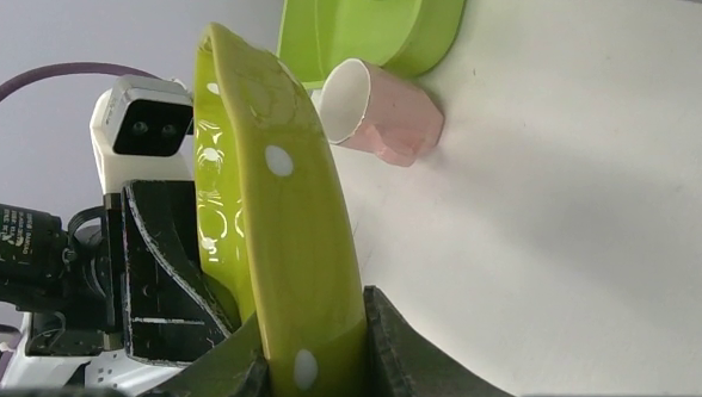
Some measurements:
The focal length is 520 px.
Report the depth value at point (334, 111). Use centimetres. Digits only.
52.7
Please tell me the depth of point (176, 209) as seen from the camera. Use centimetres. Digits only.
28.4
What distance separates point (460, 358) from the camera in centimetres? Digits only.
47.3
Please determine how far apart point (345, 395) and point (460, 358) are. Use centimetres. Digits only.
39.8
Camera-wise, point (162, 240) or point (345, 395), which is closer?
point (345, 395)
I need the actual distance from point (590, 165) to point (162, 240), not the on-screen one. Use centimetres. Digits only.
32.6
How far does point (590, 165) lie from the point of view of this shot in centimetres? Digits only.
41.3
